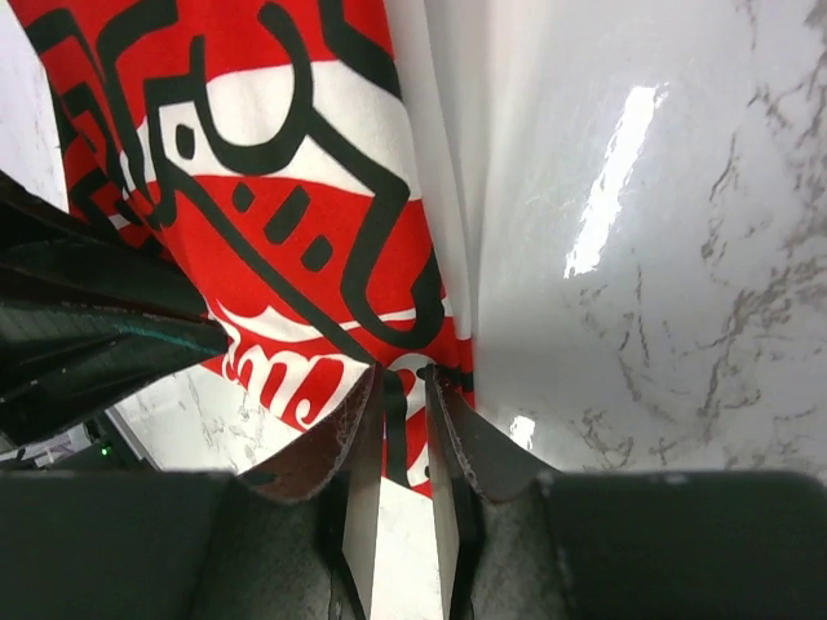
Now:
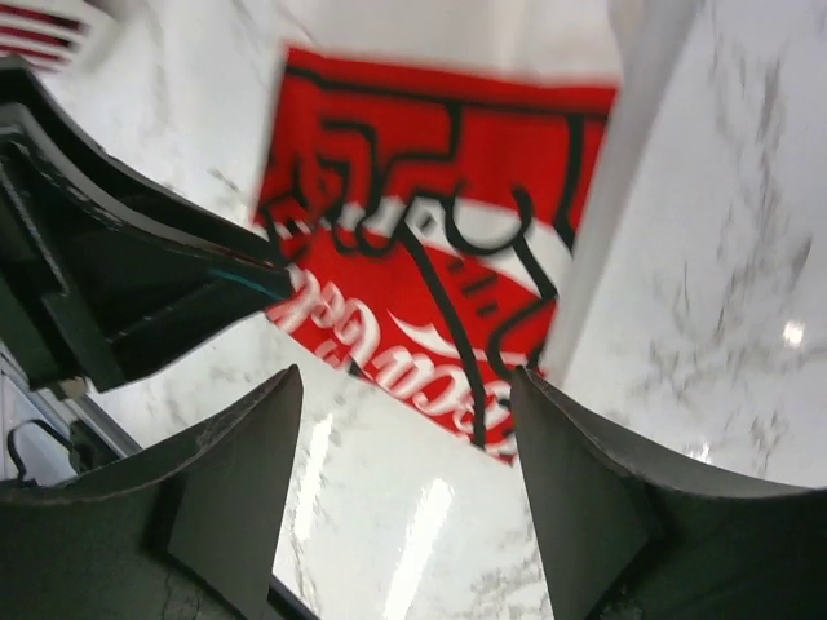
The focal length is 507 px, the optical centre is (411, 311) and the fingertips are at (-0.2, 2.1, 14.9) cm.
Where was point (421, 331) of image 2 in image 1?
[258, 317]
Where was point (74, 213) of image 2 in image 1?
out of view
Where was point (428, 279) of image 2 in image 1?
[223, 231]
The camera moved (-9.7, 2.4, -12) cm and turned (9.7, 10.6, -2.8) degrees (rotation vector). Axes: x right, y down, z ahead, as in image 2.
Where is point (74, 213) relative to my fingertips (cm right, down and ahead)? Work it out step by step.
Same point in image 1: out of view, so can't triangulate
Depth ≈ 15.6 cm
Right of the camera = (x - centre x) · depth / focal length = (74 - 411) · 15.6 / 507 = -10.4 cm
Down from the camera = (y - centre y) · depth / focal length = (213 - 311) · 15.6 / 507 = -3.0 cm
From the fingertips = (right, down, depth) - fingertips = (-10.4, -3.0, 15.6) - (-0.2, 2.1, 14.9) = (-10.2, -5.1, 0.7) cm
If I closed now, would that point be between the fingertips? no
